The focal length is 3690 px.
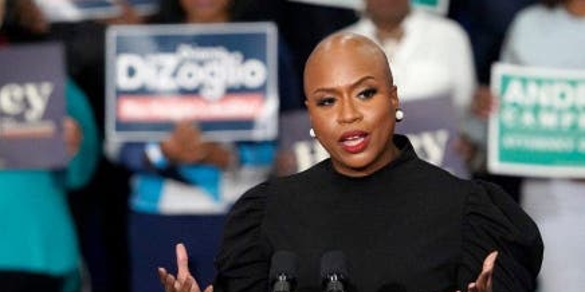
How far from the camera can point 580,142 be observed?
43.5 ft

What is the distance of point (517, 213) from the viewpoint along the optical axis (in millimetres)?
8431

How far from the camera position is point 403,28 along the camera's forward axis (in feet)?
44.7

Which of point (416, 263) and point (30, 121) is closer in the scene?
point (416, 263)

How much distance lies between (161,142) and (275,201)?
197 inches

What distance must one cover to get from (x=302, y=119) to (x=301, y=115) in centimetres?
3

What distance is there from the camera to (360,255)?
8.11m

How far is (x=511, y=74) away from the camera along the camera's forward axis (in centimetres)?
1329

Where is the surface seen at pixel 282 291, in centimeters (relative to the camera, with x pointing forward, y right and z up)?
(744, -2, -29)

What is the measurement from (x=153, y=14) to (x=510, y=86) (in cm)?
172

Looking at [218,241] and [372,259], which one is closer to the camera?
[372,259]

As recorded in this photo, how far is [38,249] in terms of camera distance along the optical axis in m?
13.2

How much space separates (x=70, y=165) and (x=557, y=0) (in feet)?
6.24

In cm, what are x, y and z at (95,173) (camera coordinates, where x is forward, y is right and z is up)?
(1526, -81, -11)

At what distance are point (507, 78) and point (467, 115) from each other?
0.30 metres

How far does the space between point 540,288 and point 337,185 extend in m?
5.14

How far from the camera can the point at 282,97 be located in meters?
13.8

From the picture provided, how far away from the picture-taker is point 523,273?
27.3 feet

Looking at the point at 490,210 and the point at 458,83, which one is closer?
the point at 490,210

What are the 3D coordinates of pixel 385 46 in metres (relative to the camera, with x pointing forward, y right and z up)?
(13.55, 0.34, 0.37)

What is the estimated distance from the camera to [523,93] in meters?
13.3
